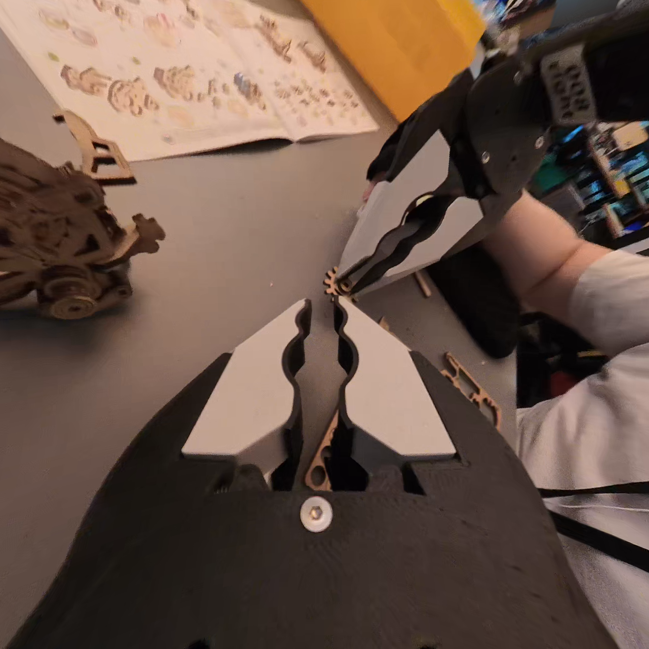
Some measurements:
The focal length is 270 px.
[request] Could you figure out which of pixel 228,261 and pixel 96,415 is farther away?
[reply] Pixel 228,261 is further away.
[request] How far from the camera would you say pixel 183,348 is, in mm?
[reply] 141 millimetres.
[request] Can you tell if pixel 294,250 is more than 500 millimetres away from the camera? (Y/N)
[reply] N
[request] What's the straight distance from pixel 294,250 over to pixel 183,348, in mm?
[reply] My estimate is 105 millimetres.
